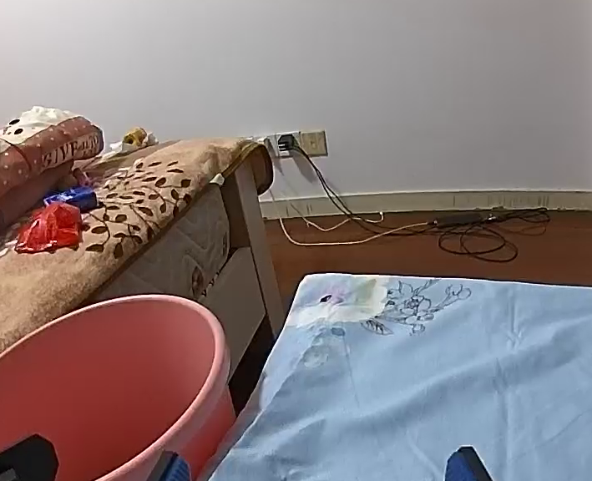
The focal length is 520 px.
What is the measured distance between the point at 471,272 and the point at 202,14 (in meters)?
1.263

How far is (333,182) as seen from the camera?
1.863 meters

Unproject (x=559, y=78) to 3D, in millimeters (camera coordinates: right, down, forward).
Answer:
(844, -567, 1475)

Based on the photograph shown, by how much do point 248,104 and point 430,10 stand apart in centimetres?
71.5

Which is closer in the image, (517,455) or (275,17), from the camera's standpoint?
(517,455)

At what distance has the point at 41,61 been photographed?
1.927 meters

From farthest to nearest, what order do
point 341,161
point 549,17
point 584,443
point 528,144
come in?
point 341,161
point 528,144
point 549,17
point 584,443

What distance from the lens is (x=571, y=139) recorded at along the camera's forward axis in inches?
60.82

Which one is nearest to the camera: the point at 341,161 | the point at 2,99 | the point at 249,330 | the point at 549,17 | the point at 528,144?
the point at 249,330

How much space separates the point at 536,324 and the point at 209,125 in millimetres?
1705

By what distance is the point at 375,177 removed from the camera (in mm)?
1811

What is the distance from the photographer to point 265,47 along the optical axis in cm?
171.0

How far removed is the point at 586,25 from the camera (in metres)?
1.369

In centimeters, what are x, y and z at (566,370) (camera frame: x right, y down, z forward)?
(17.4, 7.8, 29.0)

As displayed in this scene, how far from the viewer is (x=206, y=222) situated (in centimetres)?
91.5

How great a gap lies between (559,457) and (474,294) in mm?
157

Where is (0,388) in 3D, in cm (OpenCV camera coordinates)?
(-24.3, 11.0, 35.7)

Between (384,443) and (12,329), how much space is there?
0.407 meters

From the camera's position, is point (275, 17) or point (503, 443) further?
point (275, 17)

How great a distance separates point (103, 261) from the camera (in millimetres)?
622

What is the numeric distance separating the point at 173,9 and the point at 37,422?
1.692 m

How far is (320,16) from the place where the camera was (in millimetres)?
1614

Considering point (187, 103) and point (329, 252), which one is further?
point (187, 103)
